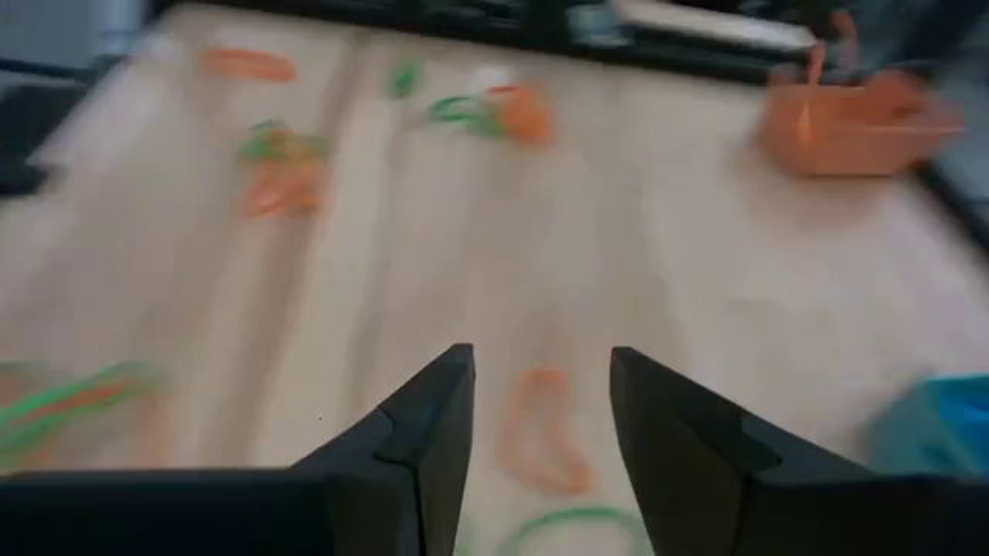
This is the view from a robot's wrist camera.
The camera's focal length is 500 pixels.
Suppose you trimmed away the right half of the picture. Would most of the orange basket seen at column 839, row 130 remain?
no

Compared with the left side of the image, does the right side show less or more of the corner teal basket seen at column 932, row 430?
more

